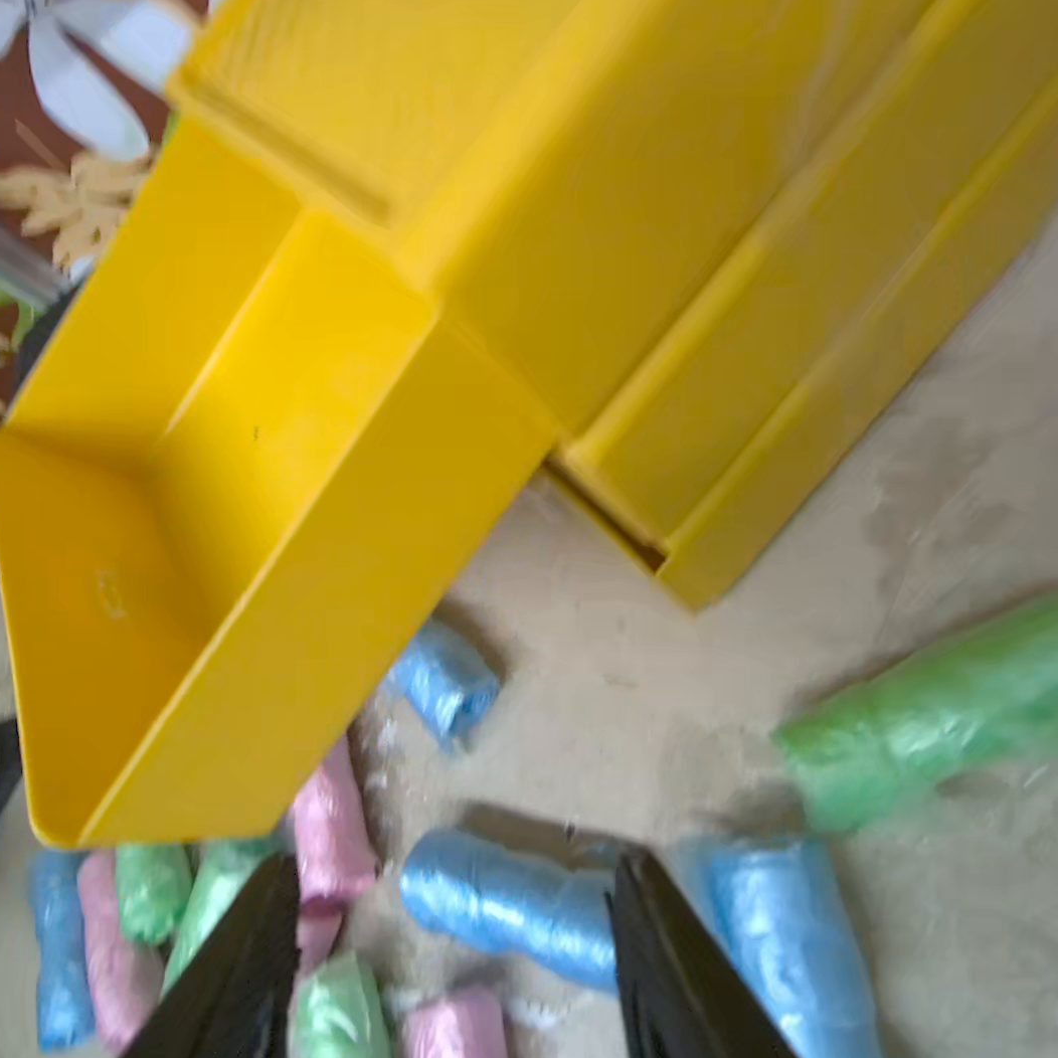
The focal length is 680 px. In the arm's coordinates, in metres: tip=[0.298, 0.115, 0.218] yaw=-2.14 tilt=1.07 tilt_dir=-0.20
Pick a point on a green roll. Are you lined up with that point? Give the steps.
Green roll: pixel (1021, 683)
Spot straight below the gripper: (743, 894)
Gap right in the image ~ 0.091 m
Gap up in the image ~ 0.053 m
Image right, in the arm's axes = (cos(yaw), sin(yaw)) = (cos(-2.14), sin(-2.14)) = (-0.539, -0.842)
Image up, in the arm's axes = (-sin(yaw), cos(yaw)) = (0.842, -0.539)
Move = gap right * image right + gap up * image up = 0.091 * (-0.539, -0.842) + 0.053 * (0.842, -0.539) = (-0.004, -0.105) m
Goal = tip + move = (0.298, 0.115) + (-0.004, -0.105) = (0.294, 0.010) m
Distance to move = sqrt((-0.004)**2 + (-0.105)**2) = 0.105 m
Lined up (within 0.02 m)? 0.105 >= 0.02, so no
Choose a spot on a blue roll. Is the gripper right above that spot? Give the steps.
Blue roll: pixel (491, 896)
Spot straight below the gripper: (743, 894)
Gap right in the image ~ -0.096 m
Gap up in the image ~ -0.001 m
Image right, in the arm's axes = (cos(yaw), sin(yaw)) = (cos(-2.14), sin(-2.14)) = (-0.539, -0.842)
Image up, in the arm's axes = (-sin(yaw), cos(yaw)) = (0.842, -0.539)
Move = gap right * image right + gap up * image up = -0.096 * (-0.539, -0.842) + (-0.001) * (0.842, -0.539) = (0.051, 0.081) m
Goal = tip + move = (0.298, 0.115) + (0.051, 0.081) = (0.349, 0.196) m
Distance to move = sqrt(0.051**2 + 0.081**2) = 0.096 m
Lined up (within 0.02 m)? 0.096 >= 0.02, so no
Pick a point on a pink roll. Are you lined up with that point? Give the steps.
Pink roll: pixel (451, 1030)
Spot straight below the gripper: (743, 894)
Gap right in the image ~ -0.117 m
Gap up in the image ~ -0.043 m
Image right, in the arm's axes = (cos(yaw), sin(yaw)) = (cos(-2.14), sin(-2.14)) = (-0.539, -0.842)
Image up, in the arm's axes = (-sin(yaw), cos(yaw)) = (0.842, -0.539)
Move = gap right * image right + gap up * image up = -0.117 * (-0.539, -0.842) + (-0.043) * (0.842, -0.539) = (0.027, 0.122) m
Goal = tip + move = (0.298, 0.115) + (0.027, 0.122) = (0.325, 0.237) m
Distance to move = sqrt(0.027**2 + 0.122**2) = 0.125 m
Lined up (within 0.02 m)? 0.125 >= 0.02, so no
